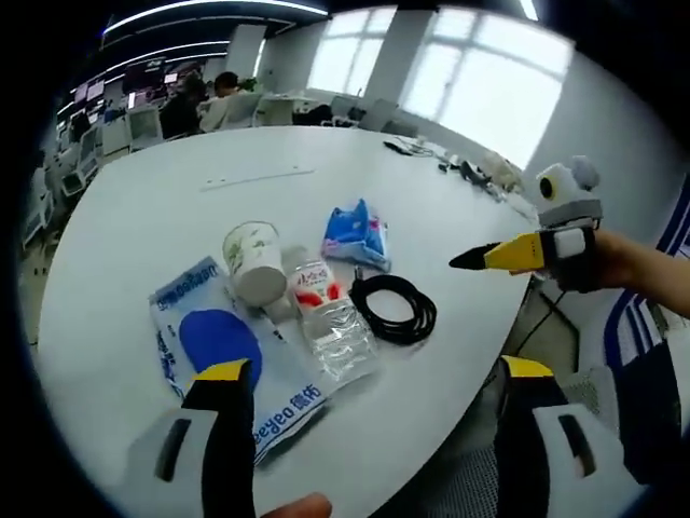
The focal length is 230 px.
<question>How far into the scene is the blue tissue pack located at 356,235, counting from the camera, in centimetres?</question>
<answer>35.4 cm</answer>
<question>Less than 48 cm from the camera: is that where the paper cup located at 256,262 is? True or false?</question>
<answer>true</answer>
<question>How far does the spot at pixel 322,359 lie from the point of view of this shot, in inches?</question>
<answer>8.4 in</answer>
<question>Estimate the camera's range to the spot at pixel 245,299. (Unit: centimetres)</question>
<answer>20.6 cm</answer>
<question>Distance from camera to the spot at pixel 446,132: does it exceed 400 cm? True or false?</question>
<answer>false</answer>
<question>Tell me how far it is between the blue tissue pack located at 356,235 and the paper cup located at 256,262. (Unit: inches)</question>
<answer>7.2 in</answer>
